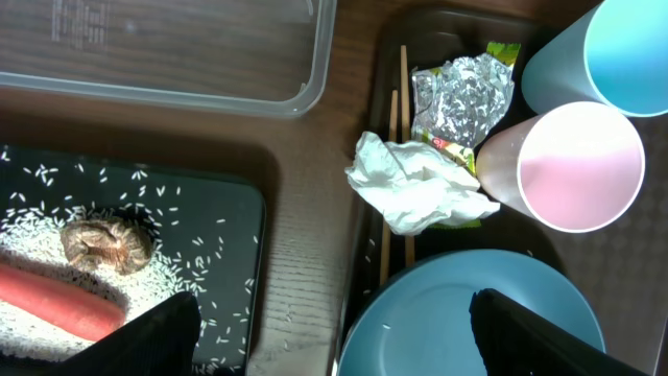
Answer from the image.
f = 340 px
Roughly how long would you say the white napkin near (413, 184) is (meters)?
I'd guess 0.098 m.
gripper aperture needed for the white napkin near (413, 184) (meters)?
Roughly 0.063 m.
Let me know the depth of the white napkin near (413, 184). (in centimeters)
The camera is 24.5 cm from the white napkin near (413, 184).
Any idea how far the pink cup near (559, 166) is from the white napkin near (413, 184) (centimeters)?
Roughly 10.7 cm.
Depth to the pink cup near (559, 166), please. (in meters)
Its depth is about 0.243 m.
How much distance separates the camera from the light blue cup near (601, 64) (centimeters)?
Close to 25.0 cm.
